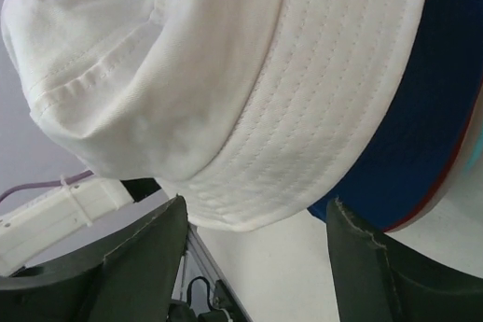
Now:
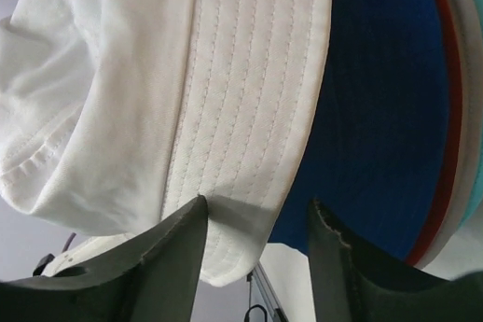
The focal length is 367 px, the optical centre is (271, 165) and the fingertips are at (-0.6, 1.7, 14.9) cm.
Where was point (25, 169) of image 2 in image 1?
[72, 89]
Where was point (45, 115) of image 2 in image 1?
[97, 32]
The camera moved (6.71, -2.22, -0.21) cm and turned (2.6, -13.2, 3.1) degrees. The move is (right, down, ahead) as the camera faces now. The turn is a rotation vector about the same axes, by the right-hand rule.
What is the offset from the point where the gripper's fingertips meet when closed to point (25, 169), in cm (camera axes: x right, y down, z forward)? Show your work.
Match in image 1: (72, 89)
Lens distortion: small
With the camera's turn undone = (72, 89) rotated by (-2.6, 13.2, -3.1) degrees = (169, 120)
Disparity in x = 169 - 25 = 144 px
Pixels from centre = 169 - 271 = -102 px
Depth = (focal length * move right - pixels from centre * move ahead) / disparity = (367 * 6.71 - (-102) * (-0.21)) / 144 = (2462.57 - 21.42) / 144 = 2441.15 / 144 = 17.0 cm
Right of the camera: about -11.6 cm
Down from the camera: about 0.2 cm
Offset = (right, down, depth) - fingertips = (-11.6, 0.2, 17.0) - (-0.6, 1.7, 14.9) = (-11.0, -1.5, 2.1) cm
Between the fingers? no
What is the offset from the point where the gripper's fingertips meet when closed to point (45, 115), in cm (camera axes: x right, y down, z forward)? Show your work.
Match in image 1: (97, 32)
Lens distortion: small
With the camera's turn undone = (97, 32) rotated by (-2.6, 13.2, -3.1) degrees = (188, 66)
Disparity in x = 188 - 45 = 143 px
Pixels from centre = 188 - 271 = -83 px
Depth = (focal length * move right - pixels from centre * move ahead) / disparity = (367 * 6.71 - (-83) * (-0.21)) / 143 = (2462.57 - 17.43) / 143 = 2445.14 / 143 = 17.1 cm
Right of the camera: about -10.7 cm
Down from the camera: about -2.4 cm
Offset = (right, down, depth) - fingertips = (-10.7, -2.4, 17.1) - (-0.6, 1.7, 14.9) = (-10.1, -4.1, 2.2) cm
Between the fingers? no
